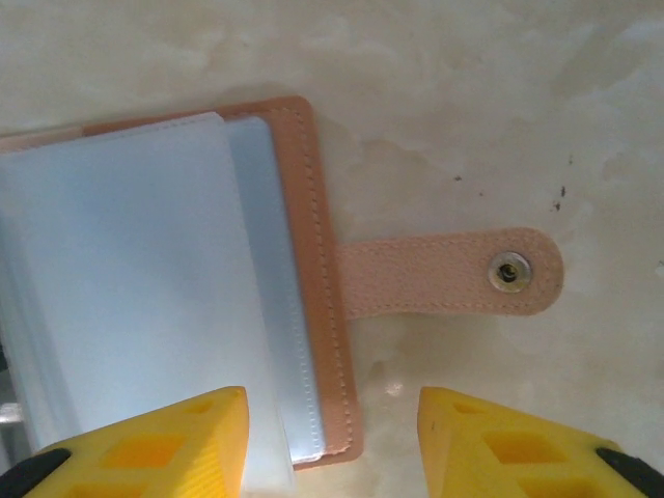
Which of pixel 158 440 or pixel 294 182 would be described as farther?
pixel 294 182

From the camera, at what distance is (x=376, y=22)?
0.353ft

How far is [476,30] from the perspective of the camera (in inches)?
4.33

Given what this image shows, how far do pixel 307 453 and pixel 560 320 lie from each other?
8.7cm

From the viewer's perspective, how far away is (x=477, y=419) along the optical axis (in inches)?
2.90

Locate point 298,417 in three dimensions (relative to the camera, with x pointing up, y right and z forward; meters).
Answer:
(-0.046, -0.010, 0.114)

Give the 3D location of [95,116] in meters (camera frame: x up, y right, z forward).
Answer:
(0.035, -0.061, 0.105)

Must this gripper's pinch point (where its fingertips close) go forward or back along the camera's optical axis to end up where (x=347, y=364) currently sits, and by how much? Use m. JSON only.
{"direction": "forward", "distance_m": 0.023}

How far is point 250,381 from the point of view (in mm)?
110

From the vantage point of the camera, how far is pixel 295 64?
10.7 centimetres

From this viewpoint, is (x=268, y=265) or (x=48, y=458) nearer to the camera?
(x=48, y=458)

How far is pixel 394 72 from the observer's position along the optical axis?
11.0 centimetres

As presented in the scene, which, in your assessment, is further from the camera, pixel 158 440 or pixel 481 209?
pixel 481 209

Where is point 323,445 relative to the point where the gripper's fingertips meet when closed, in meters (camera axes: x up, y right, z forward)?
(-0.022, -0.003, 0.028)

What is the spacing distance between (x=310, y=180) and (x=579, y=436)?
0.08 metres

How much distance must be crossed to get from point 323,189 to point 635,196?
3.70 inches

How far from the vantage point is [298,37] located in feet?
0.35

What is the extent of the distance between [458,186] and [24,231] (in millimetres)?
114

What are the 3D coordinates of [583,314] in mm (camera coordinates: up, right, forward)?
(-19, 78, 125)

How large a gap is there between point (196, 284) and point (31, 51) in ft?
0.23

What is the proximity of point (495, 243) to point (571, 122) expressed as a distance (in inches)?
1.63

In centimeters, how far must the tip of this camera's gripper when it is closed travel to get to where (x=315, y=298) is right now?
3.1

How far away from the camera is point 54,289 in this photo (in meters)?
0.10

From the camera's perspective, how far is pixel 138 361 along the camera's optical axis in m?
0.11

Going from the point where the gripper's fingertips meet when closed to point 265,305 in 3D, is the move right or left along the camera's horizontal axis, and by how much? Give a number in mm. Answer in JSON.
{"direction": "left", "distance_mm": 18}
